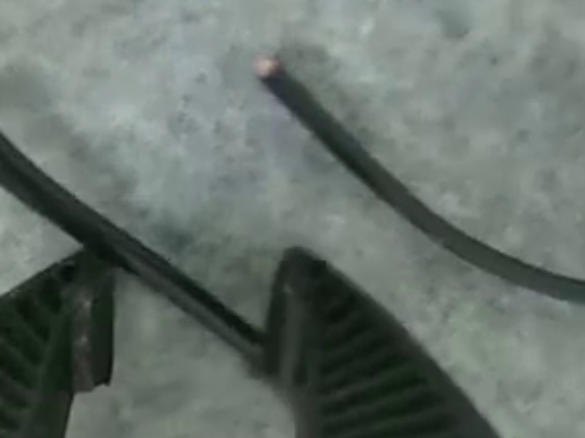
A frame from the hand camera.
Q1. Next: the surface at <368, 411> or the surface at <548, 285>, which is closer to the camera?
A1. Going with the surface at <368, 411>.

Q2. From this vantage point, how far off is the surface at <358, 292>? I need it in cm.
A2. Roughly 11.7 cm.

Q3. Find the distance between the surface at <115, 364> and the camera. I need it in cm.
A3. 12.6 cm.

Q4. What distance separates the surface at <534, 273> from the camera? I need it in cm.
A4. It's 13.4 cm away.

